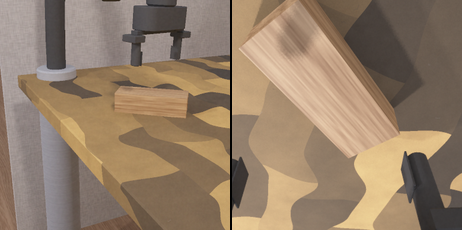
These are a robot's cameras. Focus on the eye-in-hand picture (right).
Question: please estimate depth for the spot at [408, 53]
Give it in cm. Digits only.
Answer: 19.5

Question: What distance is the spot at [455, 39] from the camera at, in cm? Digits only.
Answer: 18.9

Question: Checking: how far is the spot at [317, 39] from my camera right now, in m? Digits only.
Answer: 0.152

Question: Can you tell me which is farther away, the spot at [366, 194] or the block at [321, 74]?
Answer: spot at [366, 194]

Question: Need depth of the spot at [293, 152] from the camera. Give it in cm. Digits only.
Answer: 25.7

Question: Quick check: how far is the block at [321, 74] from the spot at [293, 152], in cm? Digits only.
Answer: 11.7

